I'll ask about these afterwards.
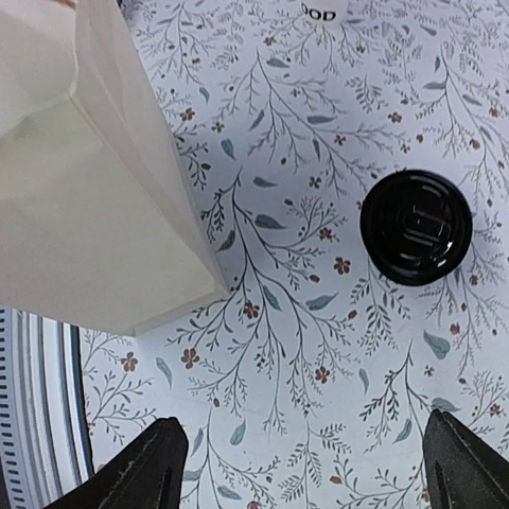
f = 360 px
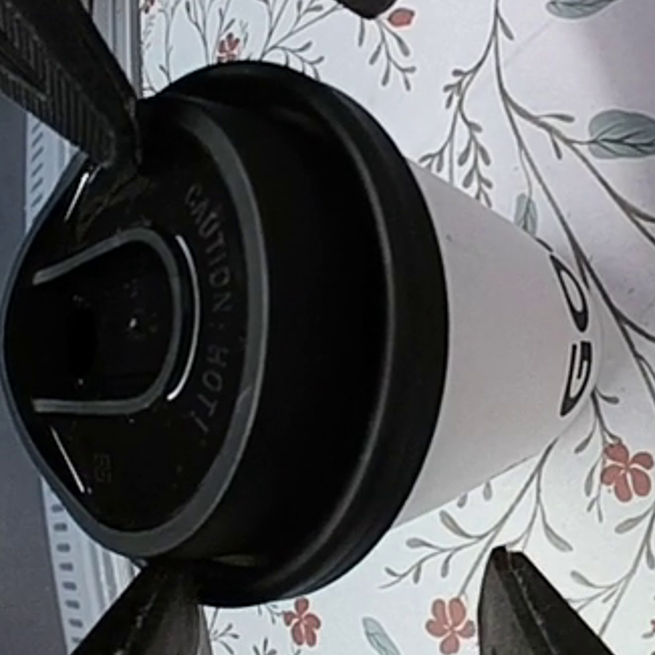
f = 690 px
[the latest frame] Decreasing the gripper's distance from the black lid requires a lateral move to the left.
